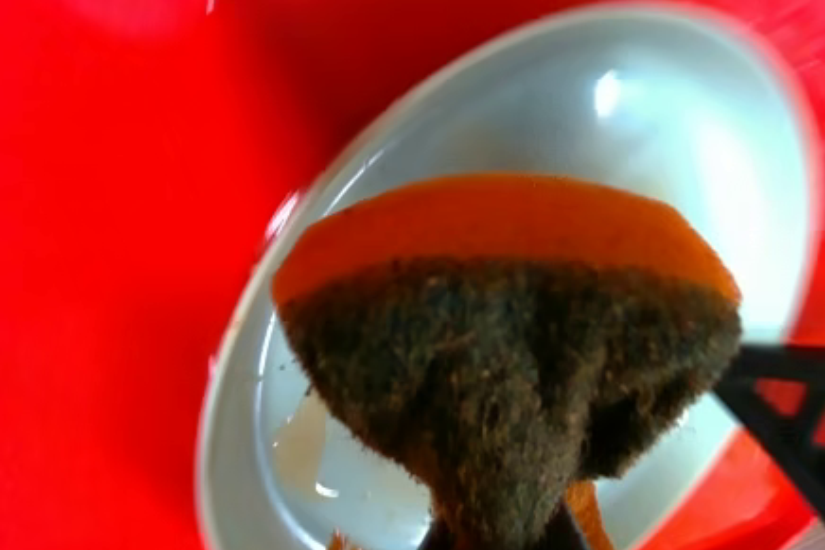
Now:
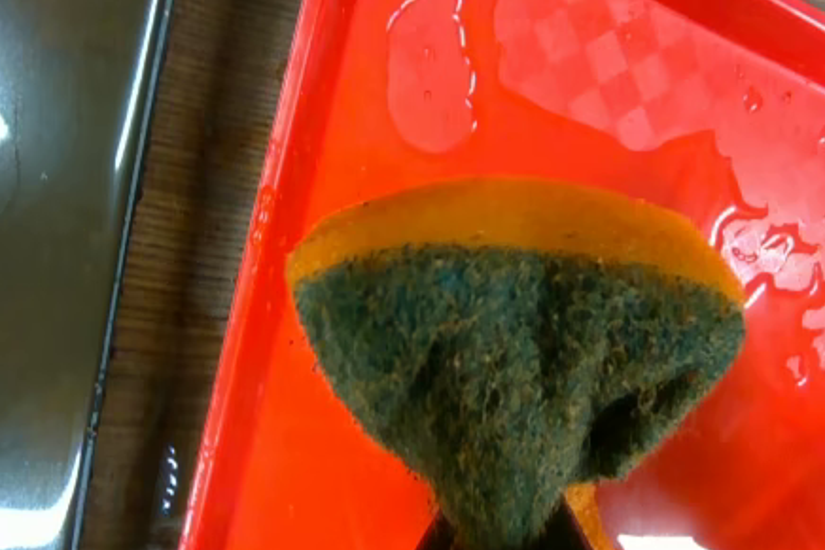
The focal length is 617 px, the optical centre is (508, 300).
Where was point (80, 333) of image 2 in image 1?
out of view
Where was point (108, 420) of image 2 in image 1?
out of view
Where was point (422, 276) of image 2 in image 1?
moved
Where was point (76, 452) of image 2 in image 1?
out of view
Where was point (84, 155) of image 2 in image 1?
out of view
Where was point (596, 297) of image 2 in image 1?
moved
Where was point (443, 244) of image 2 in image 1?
moved
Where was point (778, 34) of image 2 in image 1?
out of view
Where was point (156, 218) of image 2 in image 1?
out of view
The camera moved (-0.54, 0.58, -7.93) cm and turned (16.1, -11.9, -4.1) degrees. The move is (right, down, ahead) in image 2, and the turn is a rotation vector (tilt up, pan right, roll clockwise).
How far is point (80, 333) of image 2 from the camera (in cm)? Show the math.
Same point in image 1: out of view, so can't triangulate
Depth ≈ 15.8 cm
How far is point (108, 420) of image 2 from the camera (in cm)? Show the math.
Same point in image 1: out of view, so can't triangulate
Depth ≈ 16.7 cm
